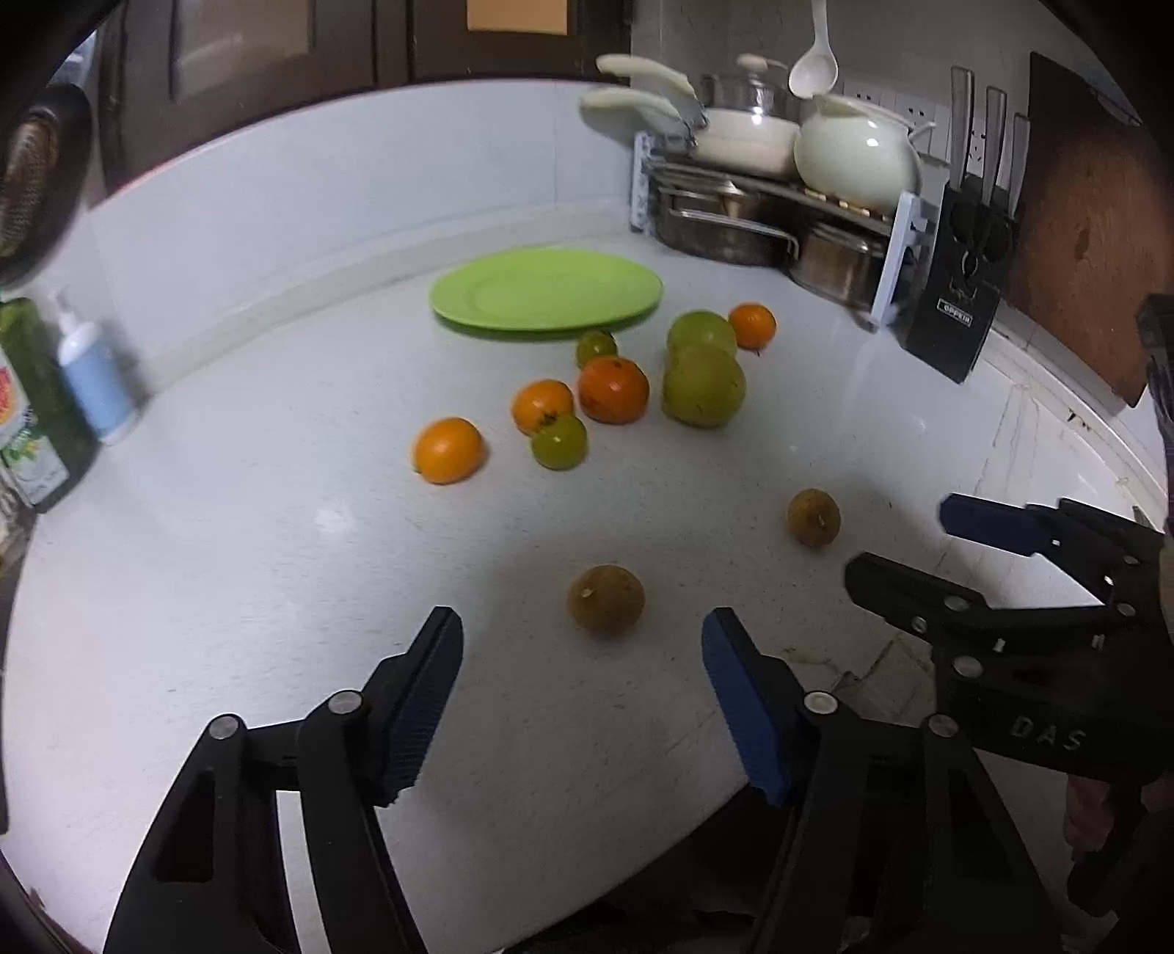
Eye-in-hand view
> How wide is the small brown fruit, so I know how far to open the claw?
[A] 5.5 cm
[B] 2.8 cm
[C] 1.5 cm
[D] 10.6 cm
[B]
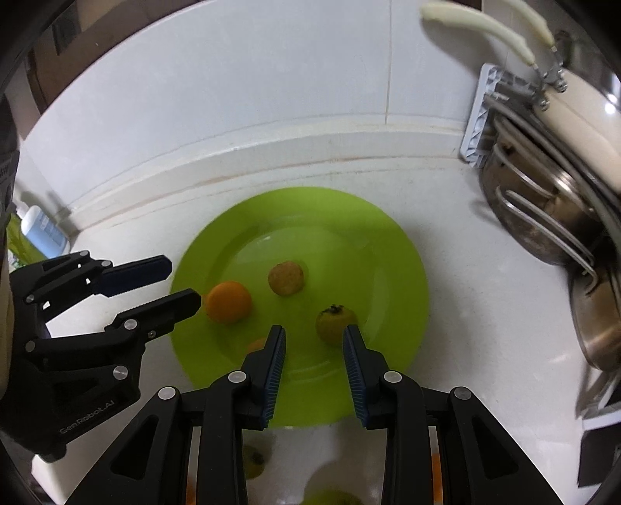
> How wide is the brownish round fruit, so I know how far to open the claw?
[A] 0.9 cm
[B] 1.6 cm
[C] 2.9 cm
[C]
